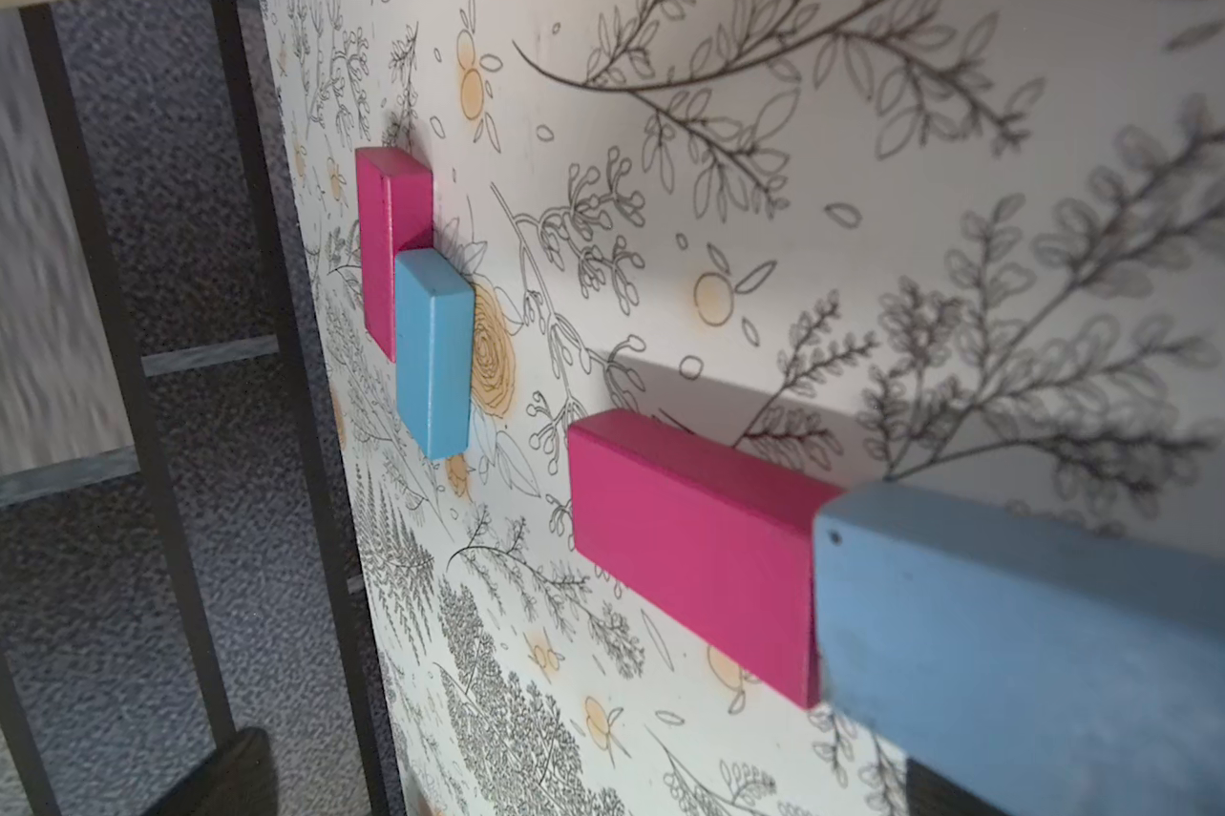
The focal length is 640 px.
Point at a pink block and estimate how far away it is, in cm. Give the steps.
Pixel: (694, 519)
Opposite edges: (674, 616), (735, 451)
Span in pixels = √((735 - 674)² + (616 - 451)²) = 176 px
Real span ≈ 3.1 cm
Depth = focal length × real span / span in pixels = 640 × 3.1 / 176 = 11.3 cm
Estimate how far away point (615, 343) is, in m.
0.144
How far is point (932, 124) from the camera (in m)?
0.082
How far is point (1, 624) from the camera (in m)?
0.351
